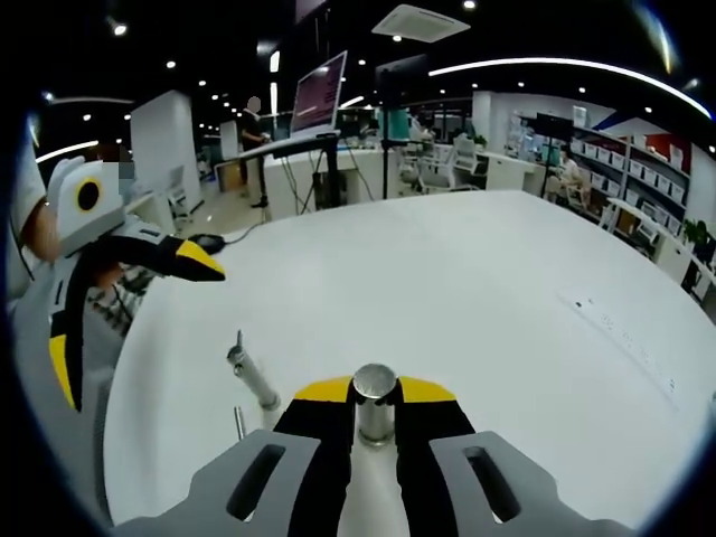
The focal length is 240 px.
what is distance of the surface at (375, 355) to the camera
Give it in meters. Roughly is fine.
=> 0.2
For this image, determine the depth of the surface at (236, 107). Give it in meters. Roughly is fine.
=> 3.8
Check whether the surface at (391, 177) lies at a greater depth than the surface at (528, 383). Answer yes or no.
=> Yes
